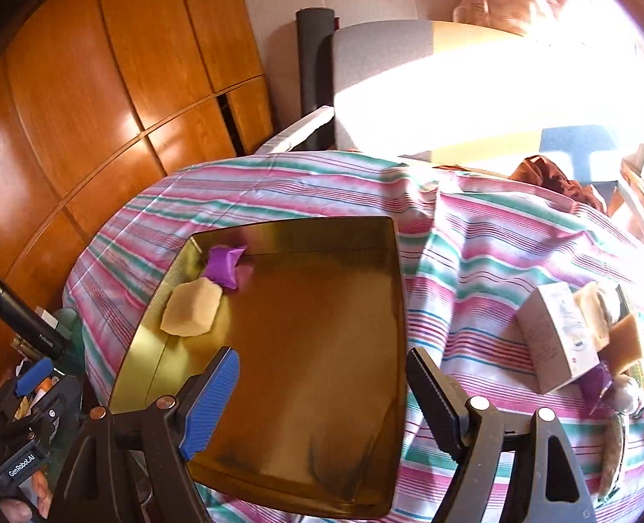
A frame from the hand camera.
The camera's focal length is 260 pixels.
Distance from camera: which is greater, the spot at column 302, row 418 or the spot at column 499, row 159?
the spot at column 499, row 159
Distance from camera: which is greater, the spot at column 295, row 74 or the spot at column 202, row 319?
the spot at column 295, row 74
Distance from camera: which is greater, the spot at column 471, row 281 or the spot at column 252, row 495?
the spot at column 471, row 281
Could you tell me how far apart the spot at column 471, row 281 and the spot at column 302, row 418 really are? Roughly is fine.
228 millimetres
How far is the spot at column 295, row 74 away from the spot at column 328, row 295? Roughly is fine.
1247 millimetres
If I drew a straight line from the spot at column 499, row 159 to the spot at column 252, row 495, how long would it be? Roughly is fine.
998 millimetres
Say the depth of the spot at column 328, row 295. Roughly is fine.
284 millimetres
